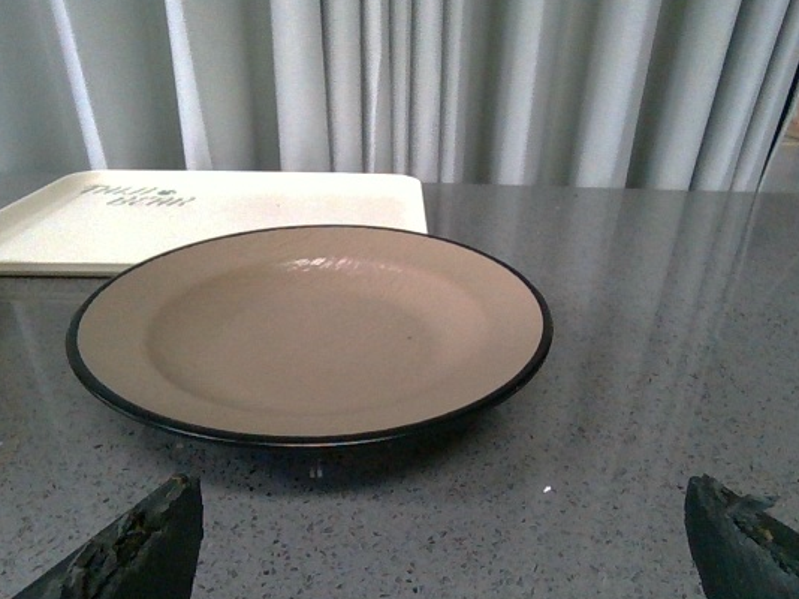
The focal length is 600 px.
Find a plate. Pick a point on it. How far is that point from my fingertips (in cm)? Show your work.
Where the fingertips would meet: pixel (428, 493), depth: about 10.0 cm
Plate: pixel (326, 336), depth: about 32.6 cm
Ahead = object depth - fingertip depth = 32.6 - 10.0 = 22.6 cm
Right of the fingertips: about -3.8 cm
Down from the fingertips: about -3.5 cm
Straight-line distance = sqrt(ahead^2 + right^2 + down^2) = sqrt(22.6^2 + (-3.8)^2 + (-3.5)^2) = 23.2 cm
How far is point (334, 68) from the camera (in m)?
0.637
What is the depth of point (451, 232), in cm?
55.0
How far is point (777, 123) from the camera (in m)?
0.630
